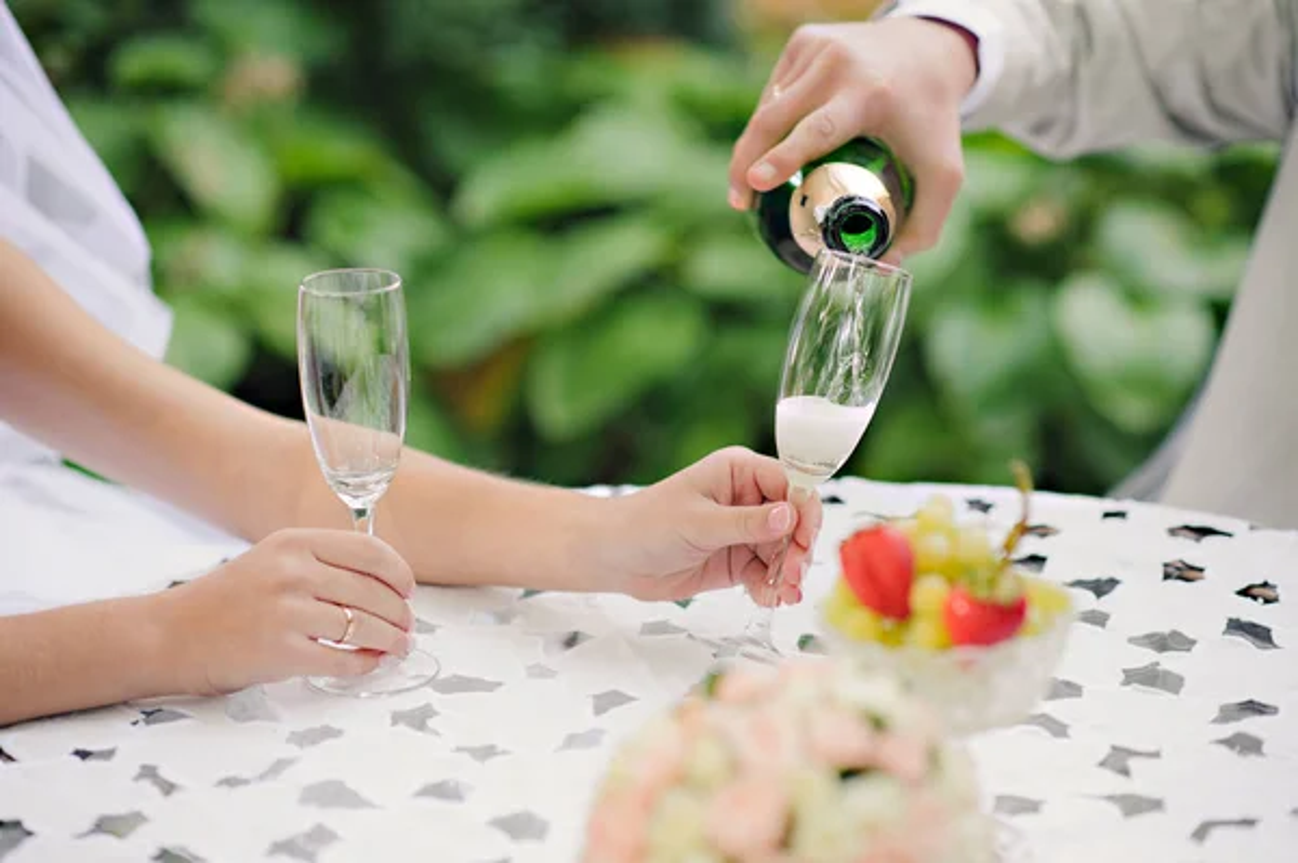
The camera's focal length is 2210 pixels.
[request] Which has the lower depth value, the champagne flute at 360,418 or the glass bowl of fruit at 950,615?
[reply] the glass bowl of fruit
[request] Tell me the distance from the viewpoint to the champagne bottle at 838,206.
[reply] ~1.285 metres
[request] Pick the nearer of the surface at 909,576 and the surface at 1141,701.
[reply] the surface at 909,576
